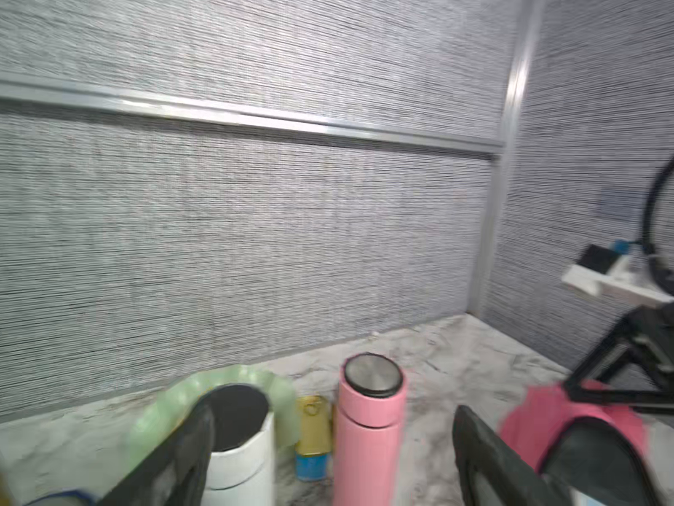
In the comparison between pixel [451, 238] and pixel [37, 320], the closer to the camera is pixel [37, 320].
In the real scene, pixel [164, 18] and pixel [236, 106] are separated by 14.9 centimetres, point to point.
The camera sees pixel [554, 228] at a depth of 72.5 centimetres.
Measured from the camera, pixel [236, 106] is 48.3 centimetres away.
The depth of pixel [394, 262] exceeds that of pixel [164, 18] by 33.3 centimetres.
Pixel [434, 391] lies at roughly 55.7 centimetres from the camera.
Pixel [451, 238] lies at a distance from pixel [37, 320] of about 92.8 centimetres.
